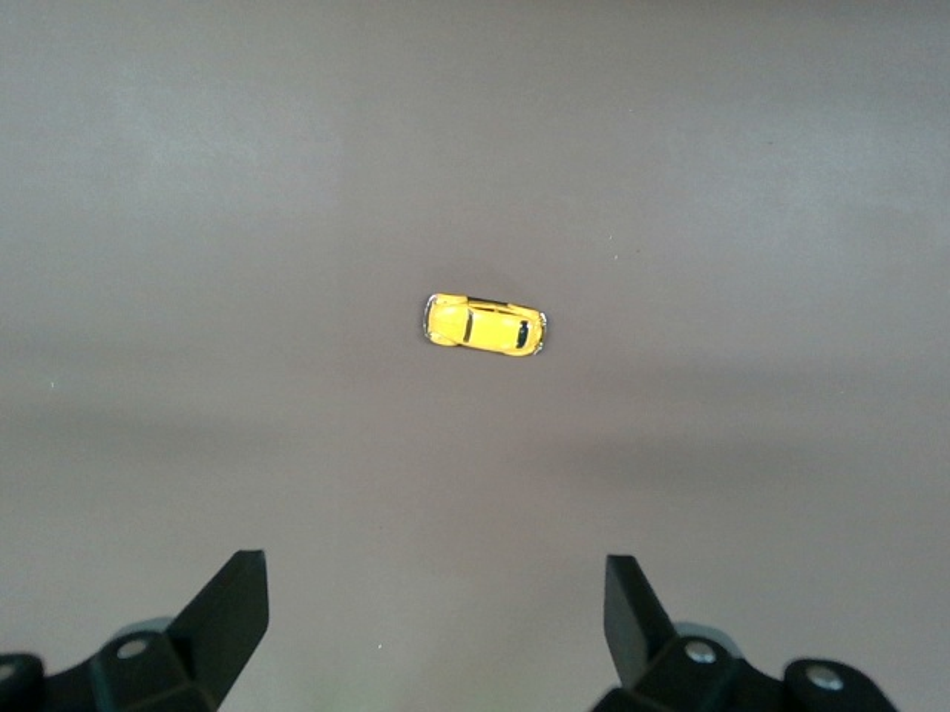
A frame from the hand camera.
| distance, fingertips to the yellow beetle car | 36.8 cm. |
